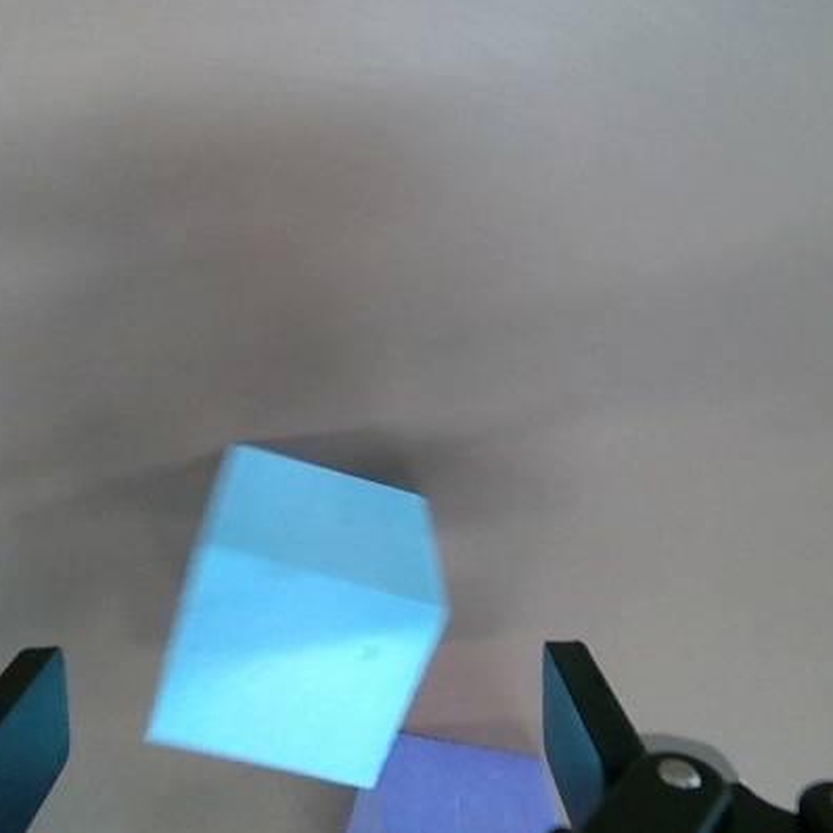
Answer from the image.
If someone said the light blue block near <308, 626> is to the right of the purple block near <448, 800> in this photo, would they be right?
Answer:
no
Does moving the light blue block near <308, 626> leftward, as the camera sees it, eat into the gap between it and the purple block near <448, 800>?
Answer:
no
